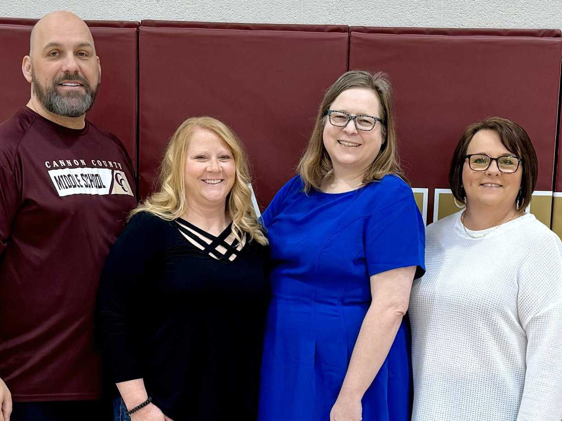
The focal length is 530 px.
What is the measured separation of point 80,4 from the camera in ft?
7.50

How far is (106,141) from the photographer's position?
5.75 feet

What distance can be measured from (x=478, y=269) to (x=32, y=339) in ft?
4.30

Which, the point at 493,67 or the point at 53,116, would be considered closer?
the point at 53,116

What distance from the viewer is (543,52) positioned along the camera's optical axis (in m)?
1.99

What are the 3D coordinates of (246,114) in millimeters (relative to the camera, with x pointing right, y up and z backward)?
(-131, 365, -2001)

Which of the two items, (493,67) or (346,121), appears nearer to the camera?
(346,121)

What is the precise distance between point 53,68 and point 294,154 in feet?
2.94

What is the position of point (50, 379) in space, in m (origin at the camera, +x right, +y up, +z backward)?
(-0.67, -0.49, -1.52)

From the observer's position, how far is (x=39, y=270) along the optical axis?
59.0 inches

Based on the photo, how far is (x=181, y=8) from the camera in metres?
2.32

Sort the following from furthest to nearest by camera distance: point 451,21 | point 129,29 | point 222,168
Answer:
1. point 451,21
2. point 129,29
3. point 222,168

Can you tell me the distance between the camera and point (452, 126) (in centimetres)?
202

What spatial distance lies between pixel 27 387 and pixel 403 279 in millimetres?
1114

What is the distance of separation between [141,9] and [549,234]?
1.86 meters

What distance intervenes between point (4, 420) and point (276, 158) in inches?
48.7

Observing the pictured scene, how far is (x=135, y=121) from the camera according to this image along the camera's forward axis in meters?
1.99

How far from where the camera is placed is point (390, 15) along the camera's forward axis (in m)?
2.35

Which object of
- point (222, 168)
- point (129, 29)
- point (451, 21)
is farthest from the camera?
point (451, 21)

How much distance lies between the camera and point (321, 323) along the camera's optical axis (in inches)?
59.2

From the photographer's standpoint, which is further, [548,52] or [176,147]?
[548,52]

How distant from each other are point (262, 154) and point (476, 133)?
2.53 ft

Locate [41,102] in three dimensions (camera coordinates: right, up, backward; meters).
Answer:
(-0.74, 0.33, -1.60)
